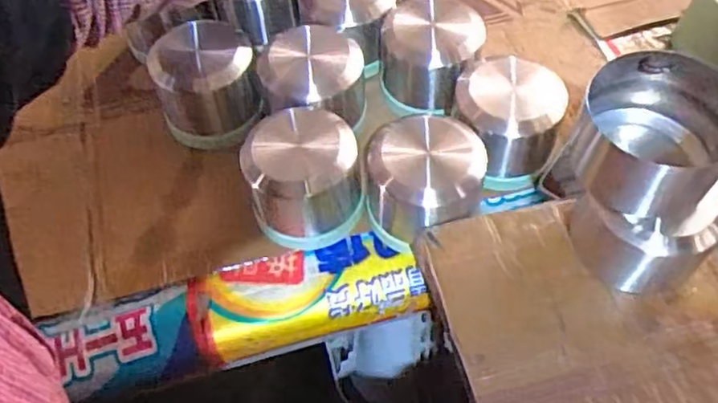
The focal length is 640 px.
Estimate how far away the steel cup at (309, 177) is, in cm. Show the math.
Endpoints: (301, 107), (301, 249)
Actual size ≈ 12.8 cm
Size in the image = 249 − 107 = 142 px
Distance = focal length × actual size / size in the image = 640 × 12.8 / 142 = 57.7 cm
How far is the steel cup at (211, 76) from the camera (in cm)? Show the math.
Endpoints: (204, 19), (204, 149)
Actual size ≈ 12.7 cm
Size in the image = 149 − 19 = 130 px
Distance = focal length × actual size / size in the image = 640 × 12.7 / 130 = 62.5 cm
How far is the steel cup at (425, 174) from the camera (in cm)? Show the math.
Endpoints: (407, 116), (407, 251)
Actual size ≈ 12.1 cm
Size in the image = 251 − 116 = 135 px
Distance = focal length × actual size / size in the image = 640 × 12.1 / 135 = 57.4 cm
